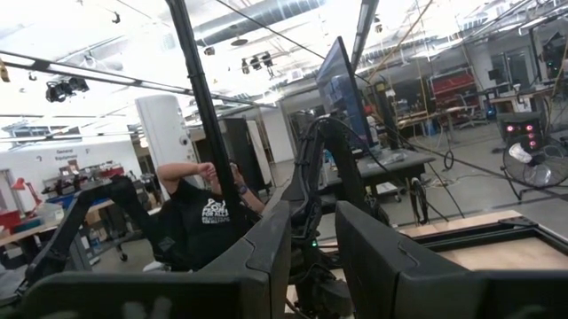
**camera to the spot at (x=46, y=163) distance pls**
From the viewpoint of this photo, the spot at (x=46, y=163) is 4.54 meters away.

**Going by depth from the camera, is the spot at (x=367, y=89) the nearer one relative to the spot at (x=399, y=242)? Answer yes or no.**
no

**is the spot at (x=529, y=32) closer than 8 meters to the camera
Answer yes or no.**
yes

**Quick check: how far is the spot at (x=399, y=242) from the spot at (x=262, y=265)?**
Taking depth into account, the spot at (x=399, y=242) and the spot at (x=262, y=265) are 0.03 meters apart.

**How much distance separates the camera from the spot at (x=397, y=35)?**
The distance from the camera to the spot at (x=397, y=35) comes out to 4.35 meters.

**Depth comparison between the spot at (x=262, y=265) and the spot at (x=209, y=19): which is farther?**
Of the spot at (x=262, y=265) and the spot at (x=209, y=19), the one with the larger depth is the spot at (x=209, y=19).

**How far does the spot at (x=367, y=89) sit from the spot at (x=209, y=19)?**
Measured point to point, the spot at (x=209, y=19) and the spot at (x=367, y=89) are 2.85 meters apart.

